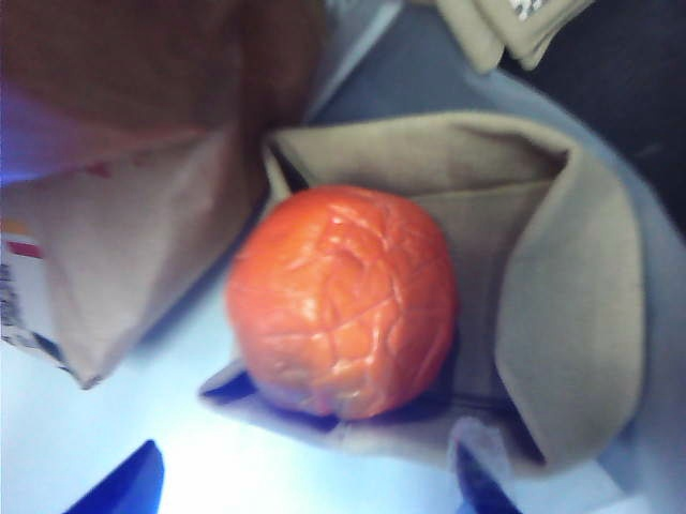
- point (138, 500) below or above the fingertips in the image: below
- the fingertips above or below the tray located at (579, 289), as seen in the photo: below
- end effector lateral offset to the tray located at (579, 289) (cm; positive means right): 7.8
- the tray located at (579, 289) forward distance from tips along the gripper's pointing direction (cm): 6.2
